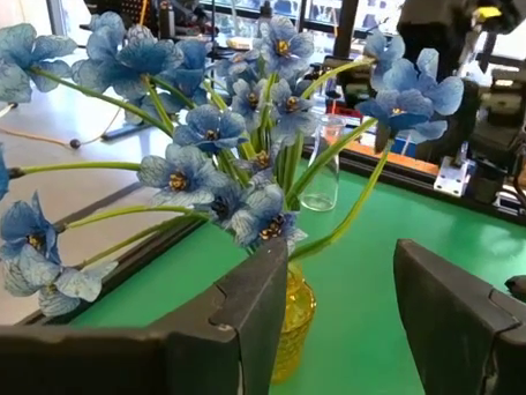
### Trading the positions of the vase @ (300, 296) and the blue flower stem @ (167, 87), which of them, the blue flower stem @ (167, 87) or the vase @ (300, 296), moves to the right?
the blue flower stem

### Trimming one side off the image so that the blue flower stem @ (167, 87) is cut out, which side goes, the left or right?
left

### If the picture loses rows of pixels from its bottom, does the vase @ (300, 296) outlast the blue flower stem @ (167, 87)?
no

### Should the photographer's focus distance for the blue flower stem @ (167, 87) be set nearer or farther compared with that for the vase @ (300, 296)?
nearer

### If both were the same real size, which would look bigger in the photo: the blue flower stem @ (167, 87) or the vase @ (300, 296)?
the blue flower stem

